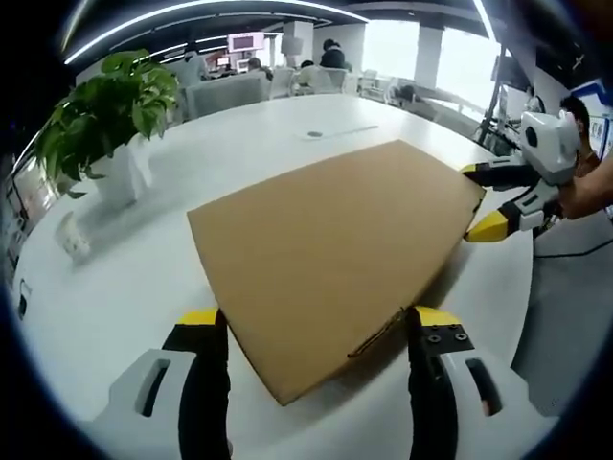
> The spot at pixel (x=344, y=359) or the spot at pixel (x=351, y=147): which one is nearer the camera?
The spot at pixel (x=344, y=359) is closest.
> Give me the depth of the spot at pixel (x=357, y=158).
I'd estimate 21.9 centimeters.
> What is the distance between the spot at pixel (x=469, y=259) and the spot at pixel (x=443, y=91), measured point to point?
Straight line: 519.7 centimeters.
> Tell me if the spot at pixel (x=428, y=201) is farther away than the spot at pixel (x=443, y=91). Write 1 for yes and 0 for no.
0
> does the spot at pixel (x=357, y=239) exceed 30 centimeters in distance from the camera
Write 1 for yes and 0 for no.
0
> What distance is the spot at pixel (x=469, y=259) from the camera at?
Somewhere near 22.8 centimeters.
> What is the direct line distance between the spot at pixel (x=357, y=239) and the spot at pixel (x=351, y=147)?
I'd say 38.1 centimeters.
